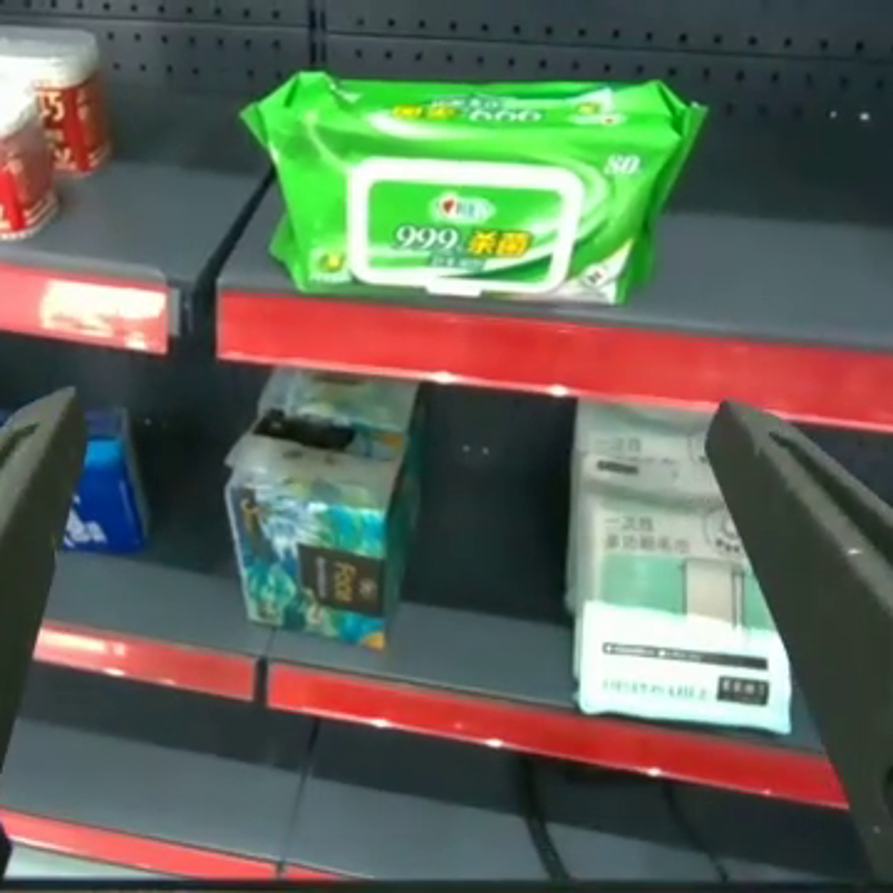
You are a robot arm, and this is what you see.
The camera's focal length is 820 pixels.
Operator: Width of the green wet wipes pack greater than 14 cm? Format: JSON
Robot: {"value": false}
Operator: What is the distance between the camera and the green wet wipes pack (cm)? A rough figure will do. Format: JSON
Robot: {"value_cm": 40}
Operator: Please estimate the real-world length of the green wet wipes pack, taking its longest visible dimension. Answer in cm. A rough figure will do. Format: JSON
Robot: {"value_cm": 20}
